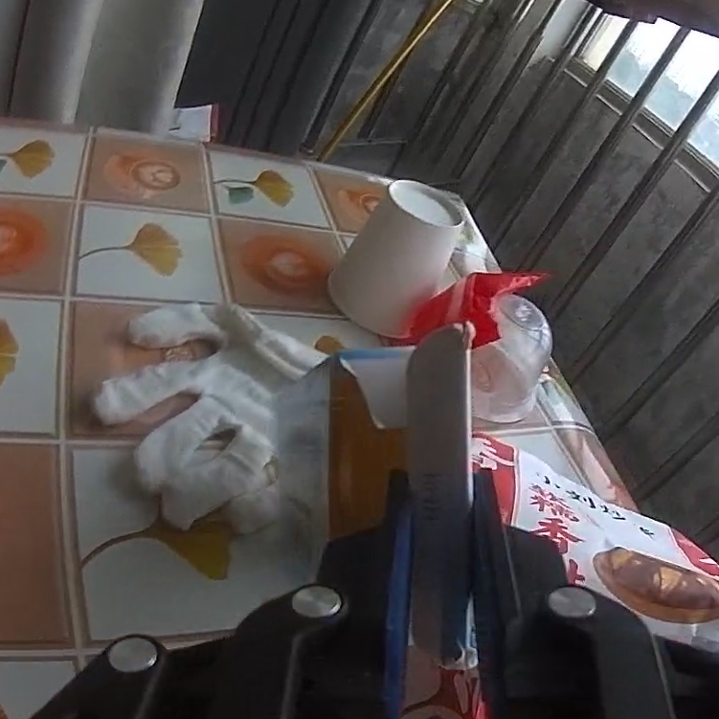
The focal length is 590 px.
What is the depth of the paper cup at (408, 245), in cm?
37.4
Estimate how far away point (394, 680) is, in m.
0.07
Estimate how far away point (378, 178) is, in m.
0.55
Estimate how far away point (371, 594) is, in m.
0.08
